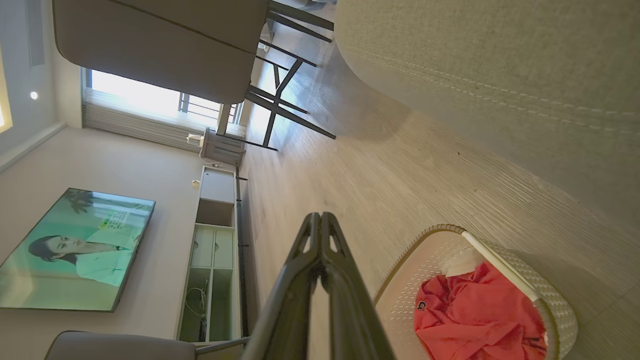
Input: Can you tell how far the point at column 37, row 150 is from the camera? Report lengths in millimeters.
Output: 2554 millimeters
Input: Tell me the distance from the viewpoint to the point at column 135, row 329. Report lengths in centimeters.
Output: 159 centimeters
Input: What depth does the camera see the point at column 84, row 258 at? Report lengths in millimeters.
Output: 1770 millimeters
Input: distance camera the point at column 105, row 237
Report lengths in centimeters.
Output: 197 centimeters
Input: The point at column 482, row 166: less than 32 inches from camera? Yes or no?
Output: Yes
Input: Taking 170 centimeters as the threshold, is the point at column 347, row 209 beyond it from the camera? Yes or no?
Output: No
